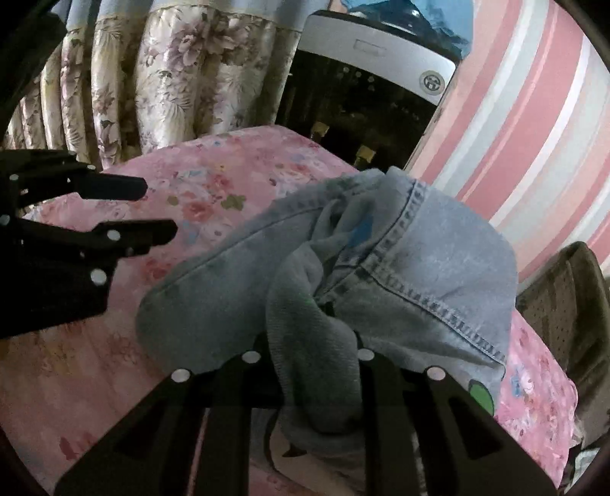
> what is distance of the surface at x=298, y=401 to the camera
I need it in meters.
0.070 m
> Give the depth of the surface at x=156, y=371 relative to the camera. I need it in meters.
0.122 m
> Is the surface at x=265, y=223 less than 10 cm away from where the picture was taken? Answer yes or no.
no
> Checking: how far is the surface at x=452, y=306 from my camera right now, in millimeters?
134 mm
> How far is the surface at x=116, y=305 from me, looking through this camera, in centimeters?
13.8 cm
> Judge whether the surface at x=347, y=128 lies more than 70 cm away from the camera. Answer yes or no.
no
